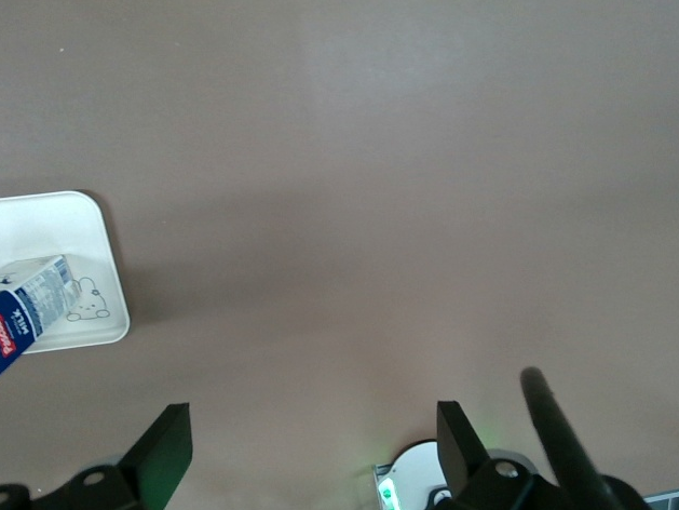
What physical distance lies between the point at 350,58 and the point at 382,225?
22.2cm

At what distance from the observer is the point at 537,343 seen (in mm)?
676

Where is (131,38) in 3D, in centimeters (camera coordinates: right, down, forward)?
(-25.2, -26.2, 50.2)

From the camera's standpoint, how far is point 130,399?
64.7 centimetres

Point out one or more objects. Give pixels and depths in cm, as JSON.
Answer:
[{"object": "tray", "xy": [57, 227], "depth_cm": 55.4}, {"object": "milk", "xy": [27, 309], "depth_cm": 47.6}]

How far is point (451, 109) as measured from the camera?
0.557 metres

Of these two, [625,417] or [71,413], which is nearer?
[71,413]

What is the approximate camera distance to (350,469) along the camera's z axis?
72.3 centimetres

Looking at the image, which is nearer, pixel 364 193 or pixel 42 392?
pixel 364 193

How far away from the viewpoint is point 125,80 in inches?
20.29

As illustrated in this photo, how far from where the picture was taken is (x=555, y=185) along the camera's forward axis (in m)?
0.599

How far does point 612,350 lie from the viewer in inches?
27.25

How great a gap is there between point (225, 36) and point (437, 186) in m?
0.335

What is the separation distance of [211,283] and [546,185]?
19.84 inches

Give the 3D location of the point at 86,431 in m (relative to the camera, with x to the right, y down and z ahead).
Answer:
(-0.402, 0.281, 0.659)

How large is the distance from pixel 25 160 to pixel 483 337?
693 mm

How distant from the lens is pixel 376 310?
0.635 m

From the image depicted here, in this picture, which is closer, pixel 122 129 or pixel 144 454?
pixel 144 454
